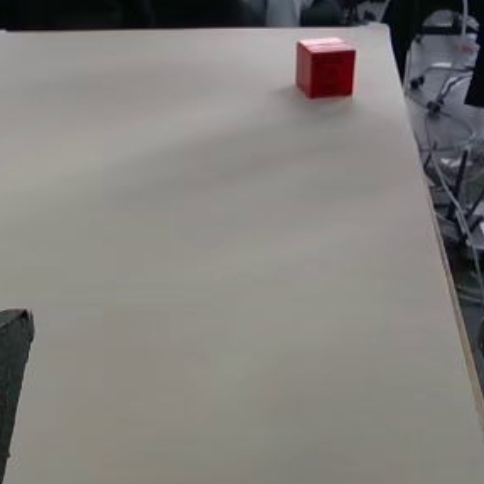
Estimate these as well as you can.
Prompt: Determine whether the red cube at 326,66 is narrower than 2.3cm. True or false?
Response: False

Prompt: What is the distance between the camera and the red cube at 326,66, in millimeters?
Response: 458mm

